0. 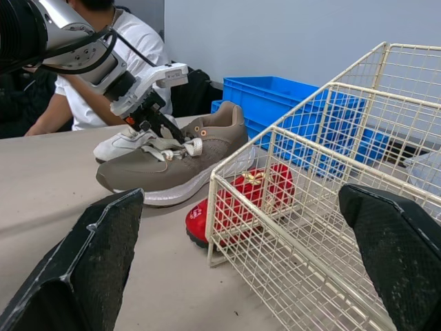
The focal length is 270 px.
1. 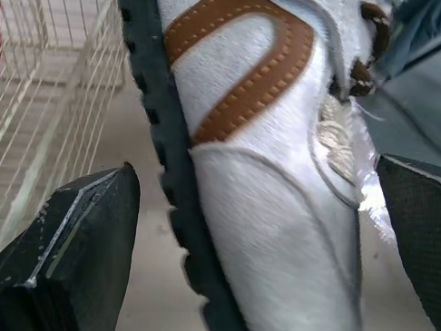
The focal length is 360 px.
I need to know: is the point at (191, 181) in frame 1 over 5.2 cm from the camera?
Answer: yes
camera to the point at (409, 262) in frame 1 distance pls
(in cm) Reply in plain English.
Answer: It's roughly 8.5 cm from the lens.
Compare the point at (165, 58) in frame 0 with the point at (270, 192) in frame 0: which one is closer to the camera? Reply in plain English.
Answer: It's the point at (270, 192) in frame 0.
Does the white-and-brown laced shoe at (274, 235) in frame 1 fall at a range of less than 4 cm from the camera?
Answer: no
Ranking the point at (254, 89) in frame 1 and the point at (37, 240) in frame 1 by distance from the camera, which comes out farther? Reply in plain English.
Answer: the point at (254, 89) in frame 1
